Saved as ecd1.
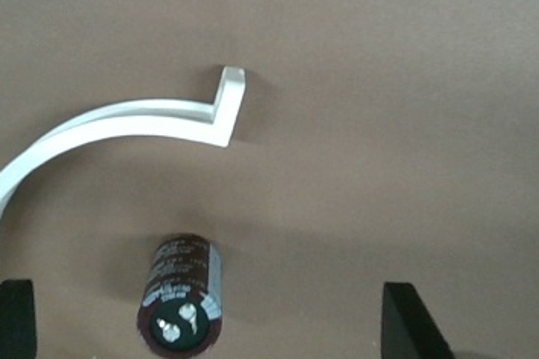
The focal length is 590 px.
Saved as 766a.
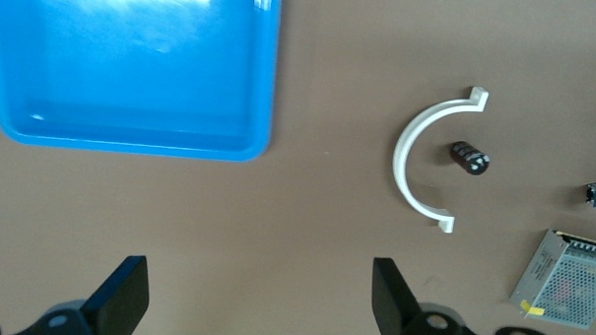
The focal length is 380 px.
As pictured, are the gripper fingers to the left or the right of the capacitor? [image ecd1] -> right
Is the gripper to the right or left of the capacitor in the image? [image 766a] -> left
